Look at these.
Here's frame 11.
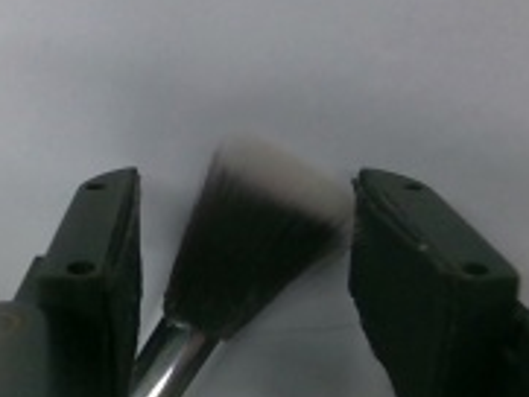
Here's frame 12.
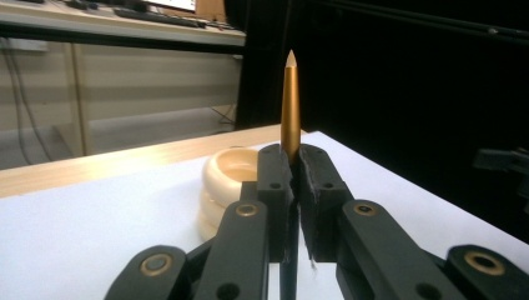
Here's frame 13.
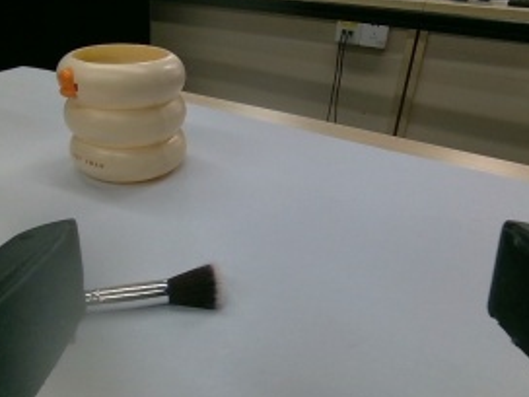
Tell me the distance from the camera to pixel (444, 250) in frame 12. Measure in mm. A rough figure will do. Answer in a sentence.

Along the camera's viewing axis, pixel (444, 250) in frame 12 is 398 mm out.

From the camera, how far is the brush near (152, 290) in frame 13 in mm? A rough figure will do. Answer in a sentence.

From where the picture was taken, the brush near (152, 290) in frame 13 is about 234 mm away.

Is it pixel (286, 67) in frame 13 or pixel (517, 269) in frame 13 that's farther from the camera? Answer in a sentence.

Between pixel (286, 67) in frame 13 and pixel (517, 269) in frame 13, the object deeper in the scene is pixel (286, 67) in frame 13.

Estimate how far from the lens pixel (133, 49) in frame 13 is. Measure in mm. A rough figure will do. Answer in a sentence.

Looking through the camera, pixel (133, 49) in frame 13 is about 377 mm away.

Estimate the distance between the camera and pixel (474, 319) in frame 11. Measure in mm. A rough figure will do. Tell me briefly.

Pixel (474, 319) in frame 11 sits 69 mm from the camera.

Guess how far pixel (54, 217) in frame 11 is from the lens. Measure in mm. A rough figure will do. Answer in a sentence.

Seen from the camera, pixel (54, 217) in frame 11 lies at a depth of 116 mm.

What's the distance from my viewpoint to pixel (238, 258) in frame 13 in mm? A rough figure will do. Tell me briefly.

Pixel (238, 258) in frame 13 sits 280 mm from the camera.

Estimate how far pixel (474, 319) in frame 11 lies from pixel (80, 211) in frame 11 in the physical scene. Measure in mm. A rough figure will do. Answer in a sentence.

Pixel (474, 319) in frame 11 lies at a distance from pixel (80, 211) in frame 11 of about 48 mm.

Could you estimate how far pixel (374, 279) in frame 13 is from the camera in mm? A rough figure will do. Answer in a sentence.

Measured from the camera, pixel (374, 279) in frame 13 is 270 mm away.

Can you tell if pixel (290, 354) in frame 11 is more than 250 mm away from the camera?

no

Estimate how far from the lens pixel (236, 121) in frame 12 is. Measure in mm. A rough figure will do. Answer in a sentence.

Seen from the camera, pixel (236, 121) in frame 12 lies at a depth of 1563 mm.

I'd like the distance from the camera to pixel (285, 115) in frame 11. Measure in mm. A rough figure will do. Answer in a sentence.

From the lens, pixel (285, 115) in frame 11 is about 111 mm away.

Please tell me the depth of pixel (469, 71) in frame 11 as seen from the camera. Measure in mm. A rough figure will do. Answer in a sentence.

Pixel (469, 71) in frame 11 has a depth from the camera of 110 mm.

